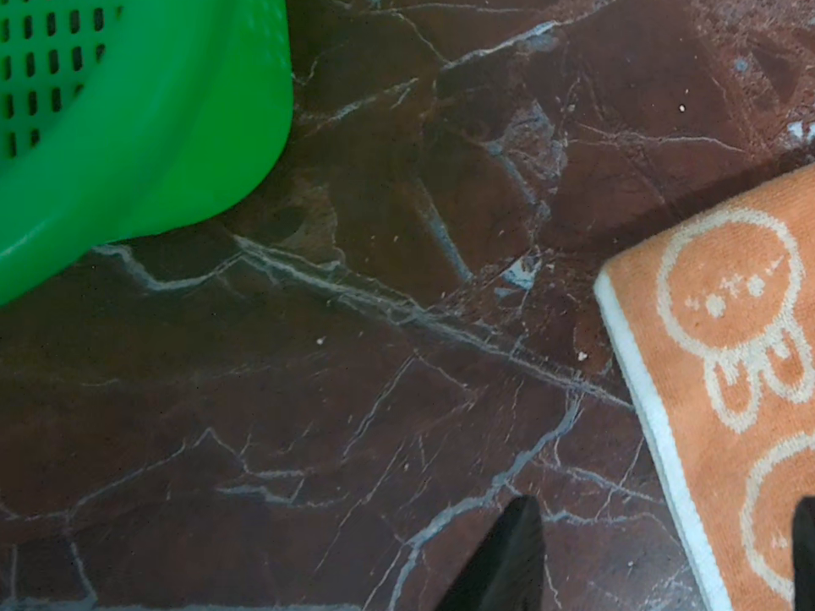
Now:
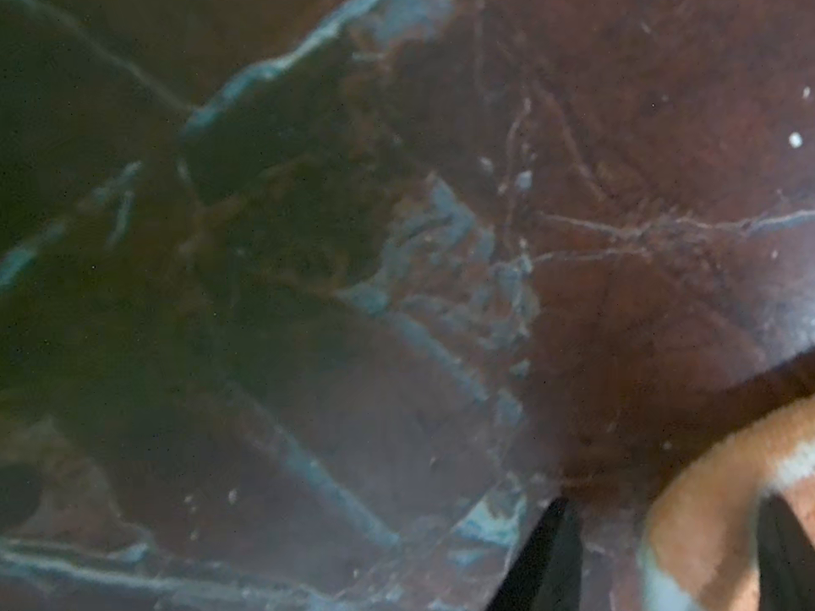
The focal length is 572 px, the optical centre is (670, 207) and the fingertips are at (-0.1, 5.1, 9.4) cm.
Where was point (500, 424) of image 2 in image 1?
[537, 218]
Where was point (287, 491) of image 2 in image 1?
[424, 240]
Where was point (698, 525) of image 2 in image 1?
[632, 270]
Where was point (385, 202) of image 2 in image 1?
[513, 108]
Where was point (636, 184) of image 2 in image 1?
[616, 116]
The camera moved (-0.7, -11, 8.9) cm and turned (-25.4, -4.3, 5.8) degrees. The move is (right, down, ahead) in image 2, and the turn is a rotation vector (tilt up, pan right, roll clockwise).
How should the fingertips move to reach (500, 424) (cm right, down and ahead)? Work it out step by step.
Same point in image 1: (537, 218)
Lens distortion: small
Without the rotation = (537, 218) rotated by (25.4, 4.3, -5.8) degrees = (561, -36)
Parallax in y = -36 - 424 = -460 px
Pixels from centre = -36 - 207 = -243 px
Depth = (focal length * move down - pixels from centre * move ahead) / parallax = (572 * (-11) - (-243) * 8.9) / (-460) = (-6292 - (-2162.7)) / (-460) = -4129.3 / (-460) = 9.0 cm
Right of the camera ≈ -2.7 cm
Down from the camera ≈ 3.2 cm
Offset = (right, down, depth) - fingertips = (-2.7, 3.2, 9.0) - (-0.1, 5.1, 9.4) = (-2.6, -1.9, -0.4) cm
Between the fingers? no
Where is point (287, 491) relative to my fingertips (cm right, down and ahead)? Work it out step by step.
Same point in image 1: (424, 240)
Lens distortion: small
Without the rotation = (424, 240) rotated by (25.4, 4.3, -5.8) degrees = (451, 3)
Parallax in y = 3 - 491 = -488 px
Pixels from centre = 3 - 207 = -204 px
Depth = (focal length * move down - pixels from centre * move ahead) / parallax = (572 * (-11) - (-204) * 8.9) / (-488) = (-6292 - (-1815.6)) / (-488) = -4476.4 / (-488) = 9.2 cm
Right of the camera ≈ -6.1 cm
Down from the camera ≈ 4.3 cm
Offset = (right, down, depth) - fingertips = (-6.1, 4.3, 9.2) - (-0.1, 5.1, 9.4) = (-6.0, -0.8, -0.2) cm
Between the fingers? no
